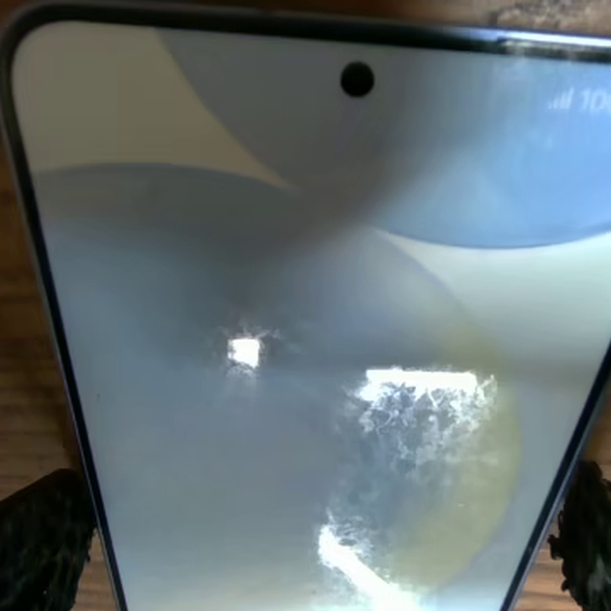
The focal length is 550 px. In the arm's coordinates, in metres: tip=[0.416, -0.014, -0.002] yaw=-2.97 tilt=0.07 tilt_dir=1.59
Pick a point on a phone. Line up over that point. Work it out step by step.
Phone: at (352, 206)
Spot straight below the gripper: (330, 501)
Offset right in the image ≈ 0.002 m
Offset up in the image ≈ 0.056 m
Image right, in the arm's axes = (cos(yaw), sin(yaw)) = (cos(-2.97), sin(-2.97)) = (-0.985, -0.171)
Image up, in the arm's axes = (-sin(yaw), cos(yaw)) = (0.171, -0.985)
Move = offset right * image right + offset up * image up = 0.002 * (-0.985, -0.171) + 0.056 * (0.171, -0.985) = (0.008, -0.056) m
Target = tip + move = (0.416, -0.014) + (0.008, -0.056) = (0.424, -0.070) m
Length of the move = sqrt(0.008^2 + (-0.056)^2) = 0.057 m
Lined up before the move (within 0.02 m)? 0.057 >= 0.02, so no
